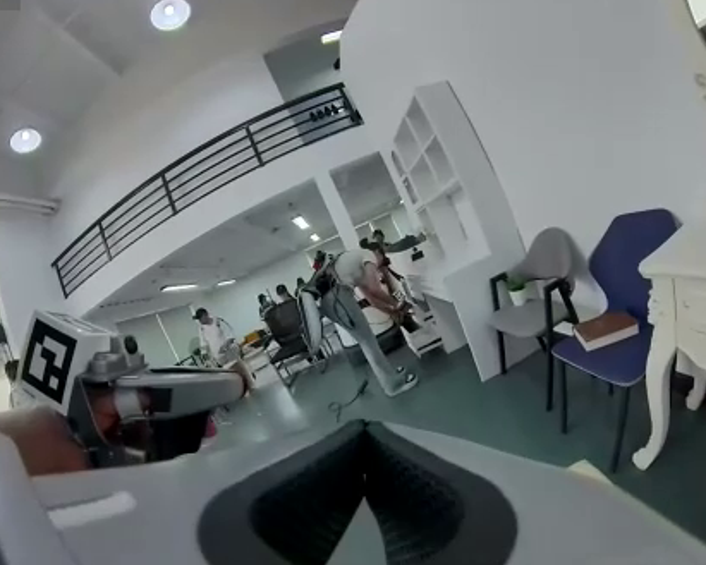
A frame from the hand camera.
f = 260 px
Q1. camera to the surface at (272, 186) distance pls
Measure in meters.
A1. approximately 3.181 m

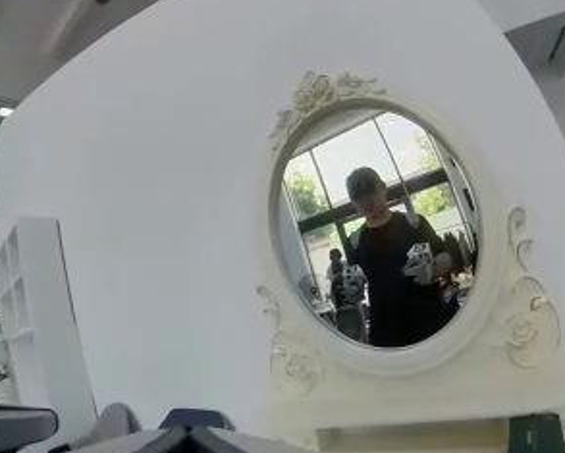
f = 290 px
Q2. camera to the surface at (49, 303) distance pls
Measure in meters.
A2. approximately 1.132 m

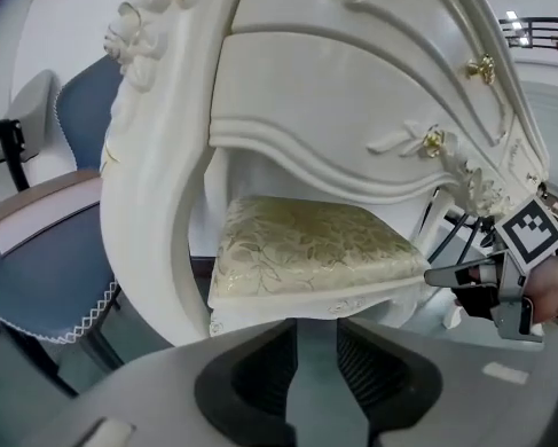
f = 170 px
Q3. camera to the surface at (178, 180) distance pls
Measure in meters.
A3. approximately 0.107 m

